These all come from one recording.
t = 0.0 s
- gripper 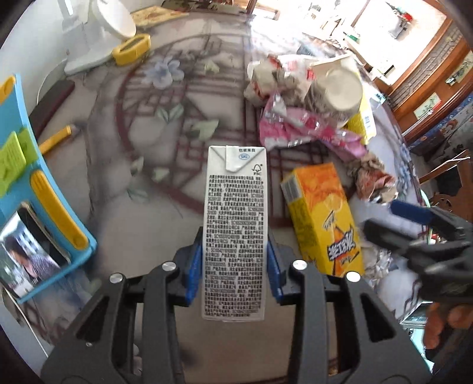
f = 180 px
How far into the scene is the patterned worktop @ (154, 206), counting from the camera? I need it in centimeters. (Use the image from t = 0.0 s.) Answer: 16.6
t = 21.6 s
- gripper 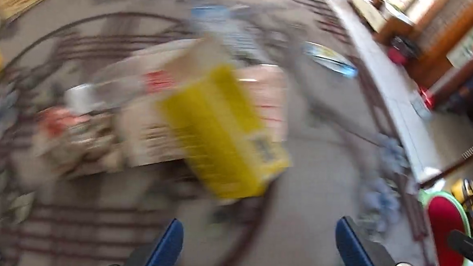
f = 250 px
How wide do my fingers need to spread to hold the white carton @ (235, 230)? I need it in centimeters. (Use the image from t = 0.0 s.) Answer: 3.7
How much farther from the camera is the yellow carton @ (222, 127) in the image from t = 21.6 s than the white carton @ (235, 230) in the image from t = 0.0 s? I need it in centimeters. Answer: 9.7
